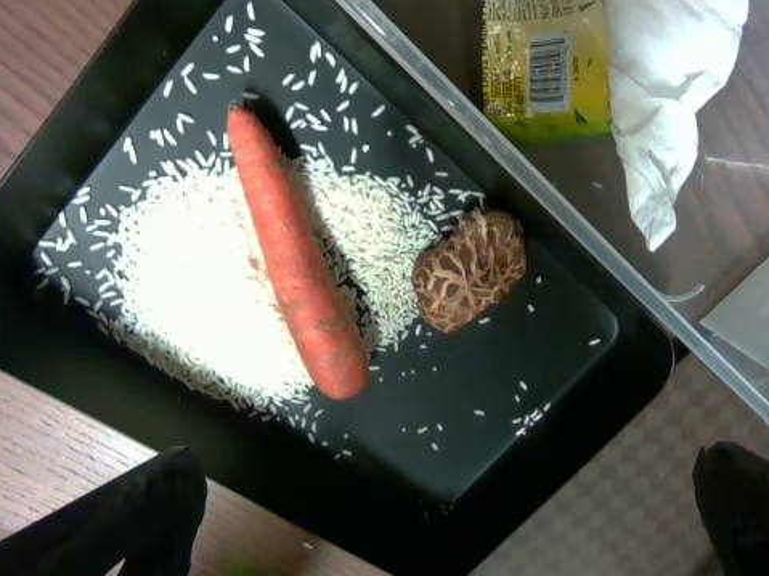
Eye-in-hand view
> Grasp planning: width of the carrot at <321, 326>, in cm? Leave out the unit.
2.3
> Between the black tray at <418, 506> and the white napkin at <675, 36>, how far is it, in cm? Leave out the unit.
27.7
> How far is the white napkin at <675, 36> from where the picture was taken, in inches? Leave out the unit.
8.6
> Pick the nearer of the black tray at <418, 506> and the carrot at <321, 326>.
carrot
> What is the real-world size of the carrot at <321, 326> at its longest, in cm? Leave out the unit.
13.1
